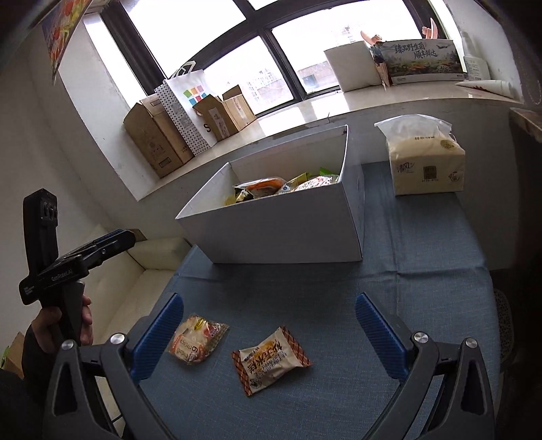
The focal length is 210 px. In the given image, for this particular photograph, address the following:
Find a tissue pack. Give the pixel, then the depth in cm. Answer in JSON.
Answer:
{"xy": [424, 162], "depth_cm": 23.3}

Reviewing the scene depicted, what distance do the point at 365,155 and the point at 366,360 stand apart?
40.3cm

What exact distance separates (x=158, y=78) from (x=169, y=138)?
23.94 inches

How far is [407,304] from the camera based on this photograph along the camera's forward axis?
0.178m

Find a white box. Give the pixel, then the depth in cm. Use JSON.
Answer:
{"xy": [288, 230], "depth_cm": 25.9}

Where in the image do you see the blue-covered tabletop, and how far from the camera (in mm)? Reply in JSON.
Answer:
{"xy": [423, 270], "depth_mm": 192}

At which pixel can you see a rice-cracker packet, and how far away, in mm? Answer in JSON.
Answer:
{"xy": [269, 360], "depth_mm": 193}

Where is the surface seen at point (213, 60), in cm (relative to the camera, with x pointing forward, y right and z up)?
(76.4, -27.3, 89.6)

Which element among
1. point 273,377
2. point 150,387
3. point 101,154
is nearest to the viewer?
point 273,377

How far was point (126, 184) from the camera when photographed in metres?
0.817

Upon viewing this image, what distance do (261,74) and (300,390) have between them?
3.725 ft

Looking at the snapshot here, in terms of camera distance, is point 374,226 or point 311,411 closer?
point 311,411

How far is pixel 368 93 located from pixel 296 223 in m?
0.517

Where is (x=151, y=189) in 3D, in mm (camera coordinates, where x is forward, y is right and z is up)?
(849, -538, 208)

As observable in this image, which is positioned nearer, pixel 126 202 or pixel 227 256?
pixel 227 256

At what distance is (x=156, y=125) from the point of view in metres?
0.727

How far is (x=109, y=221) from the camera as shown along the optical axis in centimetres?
112.1

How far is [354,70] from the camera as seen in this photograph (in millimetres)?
511

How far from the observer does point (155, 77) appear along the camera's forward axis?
0.882 meters

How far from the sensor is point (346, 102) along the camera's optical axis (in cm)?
43.7

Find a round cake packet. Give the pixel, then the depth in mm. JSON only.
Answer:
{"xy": [196, 340], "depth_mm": 251}

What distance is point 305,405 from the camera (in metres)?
0.151
